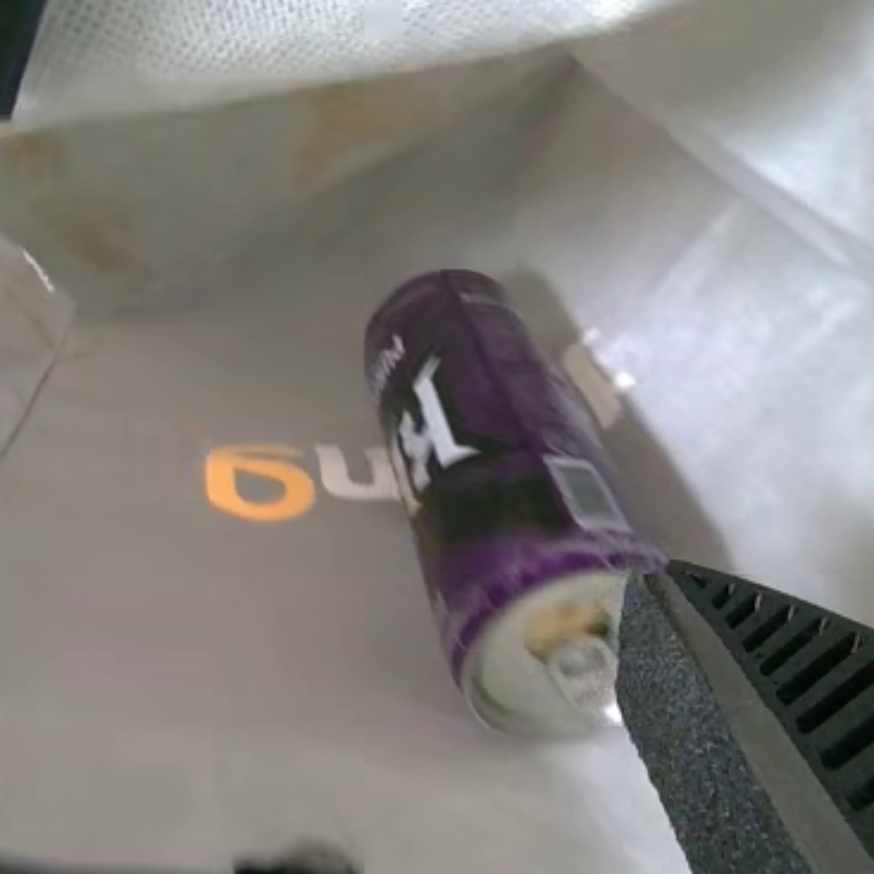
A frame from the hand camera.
The can measures 54 mm across.
